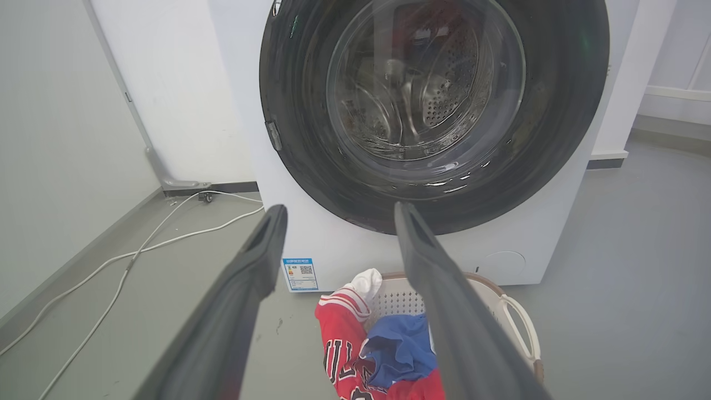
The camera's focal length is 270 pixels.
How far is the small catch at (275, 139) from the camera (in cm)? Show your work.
Physical size ≈ 4.8 cm
Edge pixels: (269, 121), (279, 150)
Size in pixels = √((279 − 269)² + (150 − 121)²) = 31 px
Distance from the camera = focal length × physical size / size in pixels = 270 × 4.8 / 31 = 41.8 cm
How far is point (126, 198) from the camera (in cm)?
101.2
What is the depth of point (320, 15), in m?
0.360
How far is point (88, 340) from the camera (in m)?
0.653
